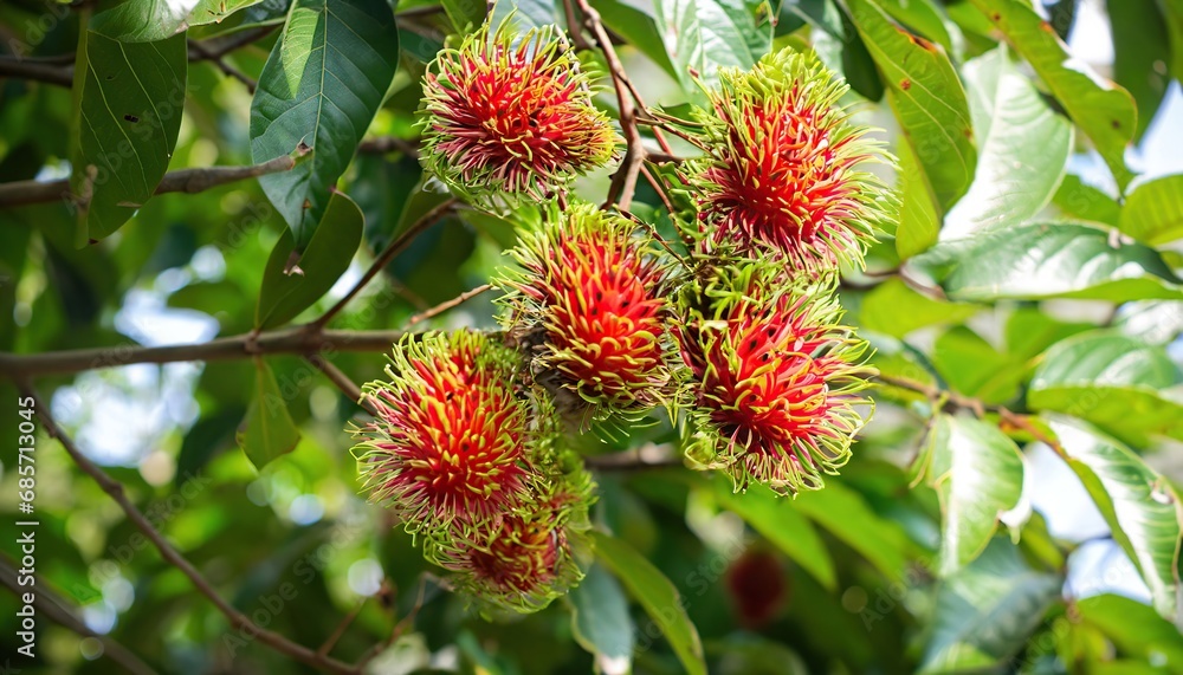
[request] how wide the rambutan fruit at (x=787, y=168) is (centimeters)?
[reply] 5.1 centimeters, roughly.
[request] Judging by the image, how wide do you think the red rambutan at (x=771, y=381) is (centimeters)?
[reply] Around 4.8 centimeters across.
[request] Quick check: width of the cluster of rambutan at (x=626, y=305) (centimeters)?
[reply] Approximately 14.7 centimeters.
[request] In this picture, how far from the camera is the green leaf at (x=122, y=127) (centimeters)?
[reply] It's about 41.7 centimeters away.
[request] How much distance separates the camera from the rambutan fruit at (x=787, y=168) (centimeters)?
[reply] Roughly 37.8 centimeters.
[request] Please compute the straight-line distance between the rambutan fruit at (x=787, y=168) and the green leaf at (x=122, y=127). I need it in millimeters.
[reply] Close to 198 millimeters.
